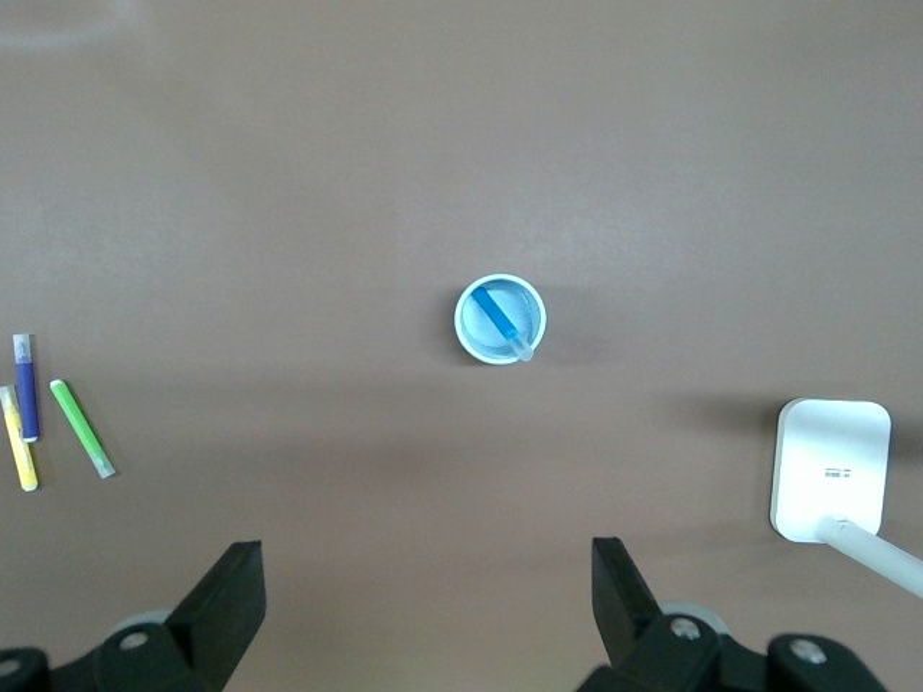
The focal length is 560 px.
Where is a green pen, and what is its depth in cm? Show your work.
Location: (59, 388)
Edges: (55, 381), (109, 475)
Apparent size = sqrt((109 - 55)**2 + (475 - 381)**2) = 108 px
Actual size ~ 13.0 cm
Distance = focal length * actual size / apparent size = 560 * 13.0 / 108 = 67.4 cm
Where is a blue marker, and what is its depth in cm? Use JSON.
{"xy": [524, 352], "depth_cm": 55.3}
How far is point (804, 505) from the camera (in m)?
0.640
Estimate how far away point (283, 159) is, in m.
0.642
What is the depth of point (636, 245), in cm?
63.6
